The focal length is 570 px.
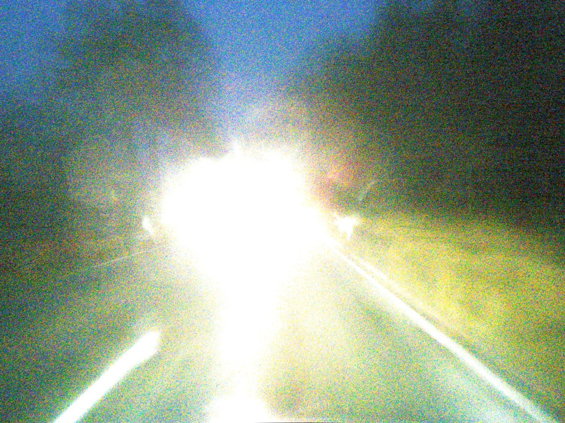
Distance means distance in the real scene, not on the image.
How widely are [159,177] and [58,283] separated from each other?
3582 cm

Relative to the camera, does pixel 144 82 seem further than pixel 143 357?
Yes

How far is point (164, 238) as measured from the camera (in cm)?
2808

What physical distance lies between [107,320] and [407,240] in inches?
575

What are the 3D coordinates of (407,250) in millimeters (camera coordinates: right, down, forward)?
(3988, 1175, 18049)

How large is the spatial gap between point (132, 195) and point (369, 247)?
2400 cm

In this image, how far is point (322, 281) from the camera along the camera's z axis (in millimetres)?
12340

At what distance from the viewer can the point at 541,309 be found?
8.16 m

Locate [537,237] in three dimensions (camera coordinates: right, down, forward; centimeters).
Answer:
(762, 74, 1682)

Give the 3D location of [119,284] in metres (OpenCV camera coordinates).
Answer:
(-3.31, 1.42, 11.73)

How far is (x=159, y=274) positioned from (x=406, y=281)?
606 centimetres

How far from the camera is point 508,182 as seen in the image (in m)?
18.4

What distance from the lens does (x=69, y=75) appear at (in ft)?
107

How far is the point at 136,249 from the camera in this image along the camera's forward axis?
2366 cm

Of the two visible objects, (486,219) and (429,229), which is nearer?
(486,219)

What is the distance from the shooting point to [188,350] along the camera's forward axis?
6420 millimetres

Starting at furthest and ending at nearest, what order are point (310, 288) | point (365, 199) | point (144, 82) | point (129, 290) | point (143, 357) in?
point (365, 199)
point (144, 82)
point (310, 288)
point (129, 290)
point (143, 357)

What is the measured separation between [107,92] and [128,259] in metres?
15.7

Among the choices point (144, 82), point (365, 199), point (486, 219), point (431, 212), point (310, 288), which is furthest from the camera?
point (365, 199)

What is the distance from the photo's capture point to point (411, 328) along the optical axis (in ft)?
24.5

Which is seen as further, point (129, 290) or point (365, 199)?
point (365, 199)

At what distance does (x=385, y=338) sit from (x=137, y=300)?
4.66 meters

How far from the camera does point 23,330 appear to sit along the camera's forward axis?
7.38m
